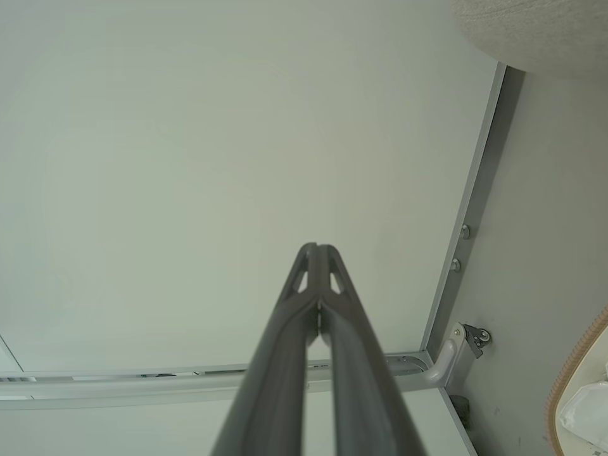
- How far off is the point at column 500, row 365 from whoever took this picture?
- Roughly 0.701 meters.
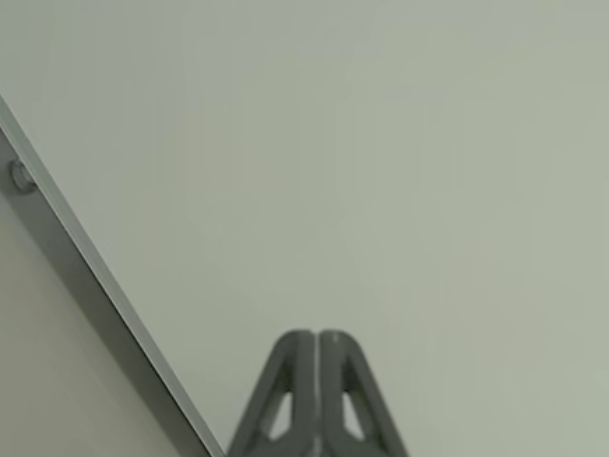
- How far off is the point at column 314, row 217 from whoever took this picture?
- Roughly 0.671 meters.
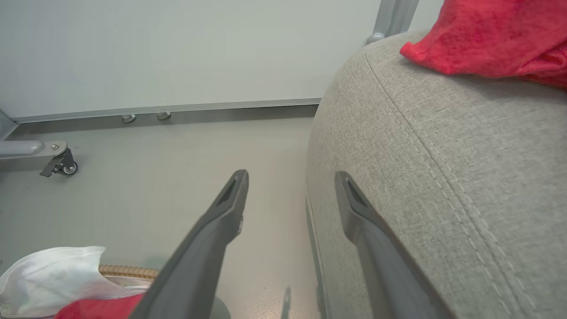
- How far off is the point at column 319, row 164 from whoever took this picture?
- Roughly 0.247 meters.
